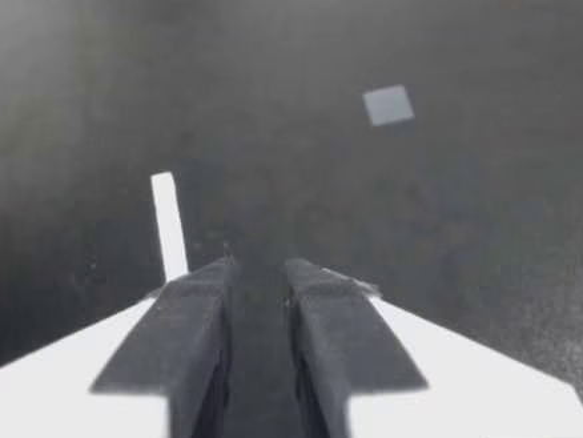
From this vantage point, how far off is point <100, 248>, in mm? 347
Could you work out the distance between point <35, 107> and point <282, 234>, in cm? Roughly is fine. 13
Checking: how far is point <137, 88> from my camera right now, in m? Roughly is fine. 0.39
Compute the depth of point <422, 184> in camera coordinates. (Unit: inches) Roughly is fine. 14
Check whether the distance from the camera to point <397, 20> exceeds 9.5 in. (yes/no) Yes
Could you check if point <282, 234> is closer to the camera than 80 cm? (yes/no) Yes
